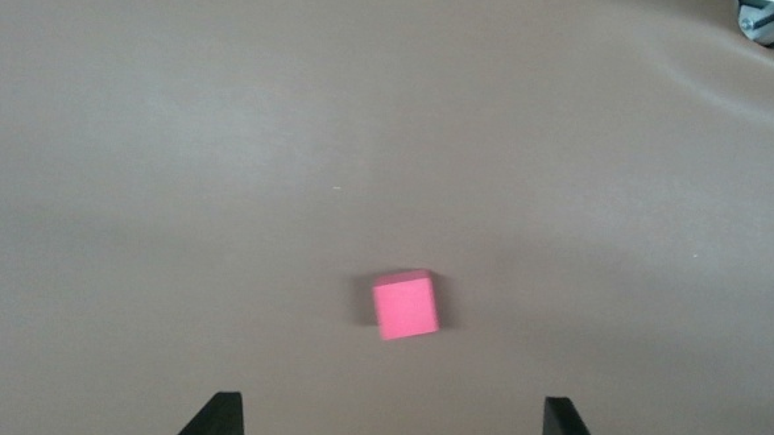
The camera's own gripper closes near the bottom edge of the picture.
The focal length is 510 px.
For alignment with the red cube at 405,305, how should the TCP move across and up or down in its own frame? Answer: Left by 12 mm; down by 49 mm
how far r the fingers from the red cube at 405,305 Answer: Around 381 mm
